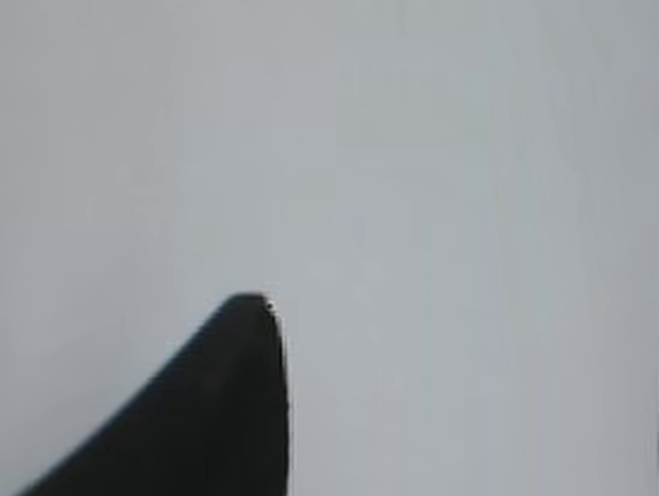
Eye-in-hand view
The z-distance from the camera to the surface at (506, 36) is 40 cm.
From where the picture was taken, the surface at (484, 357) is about 36 cm away.
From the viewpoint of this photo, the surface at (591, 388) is 35 cm away.
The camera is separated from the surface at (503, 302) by 36 cm.
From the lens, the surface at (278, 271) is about 38 cm away.
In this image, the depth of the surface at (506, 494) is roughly 34 cm.
